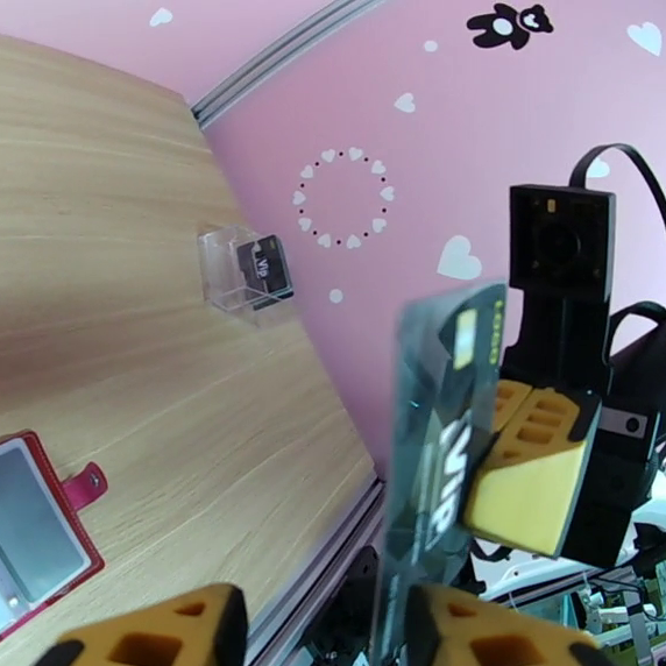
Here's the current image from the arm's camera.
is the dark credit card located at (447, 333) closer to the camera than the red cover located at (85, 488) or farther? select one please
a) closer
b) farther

a

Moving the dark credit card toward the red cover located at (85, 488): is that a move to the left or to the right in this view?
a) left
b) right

a

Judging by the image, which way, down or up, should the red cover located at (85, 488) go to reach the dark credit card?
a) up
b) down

a

